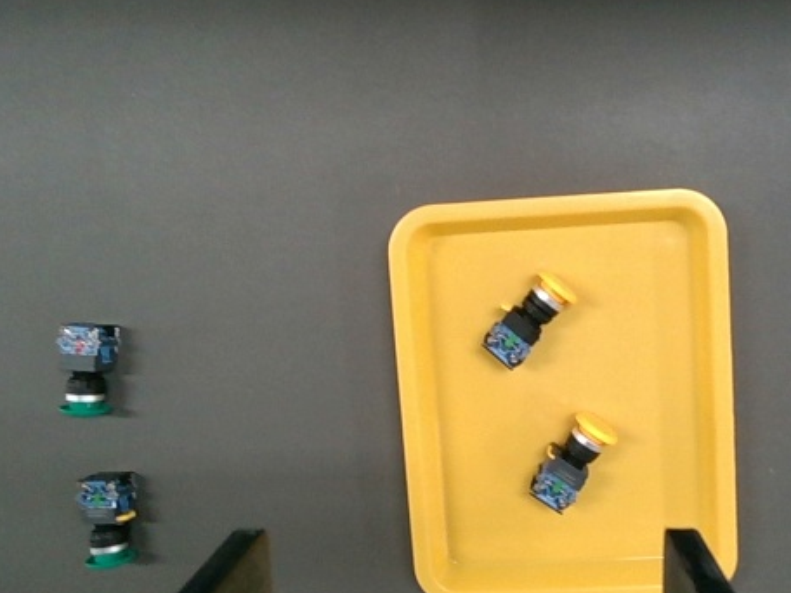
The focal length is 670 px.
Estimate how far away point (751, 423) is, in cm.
56.2
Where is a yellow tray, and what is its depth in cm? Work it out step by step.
Position in the image: (637, 356)
Endpoints: (402, 411), (731, 391)
Size in pixels = √((731 - 402)² + (411 - 391)²) = 330 px
Real size ≈ 26.6 cm
Depth = focal length · real size / size in pixels = 670 · 26.6 / 330 = 54.0 cm
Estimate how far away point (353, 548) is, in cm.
59.5
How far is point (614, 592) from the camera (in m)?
0.553
